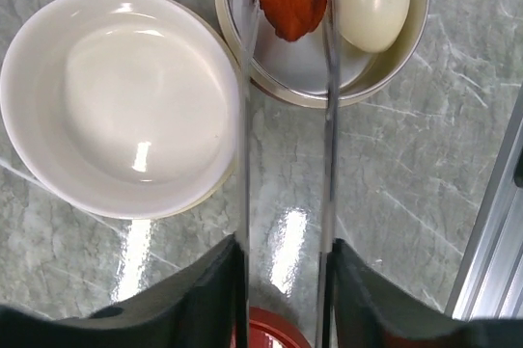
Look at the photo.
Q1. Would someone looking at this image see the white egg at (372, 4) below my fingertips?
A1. No.

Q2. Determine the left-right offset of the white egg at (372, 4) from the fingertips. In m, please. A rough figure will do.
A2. Roughly 0.04 meters to the right.

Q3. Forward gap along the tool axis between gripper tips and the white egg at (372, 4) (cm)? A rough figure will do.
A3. 13 centimeters.

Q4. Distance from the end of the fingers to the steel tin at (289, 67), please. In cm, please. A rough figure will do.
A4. The gap is 13 centimeters.

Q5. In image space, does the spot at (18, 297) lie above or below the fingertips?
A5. The spot at (18, 297) appears below the fingertips in the photo.

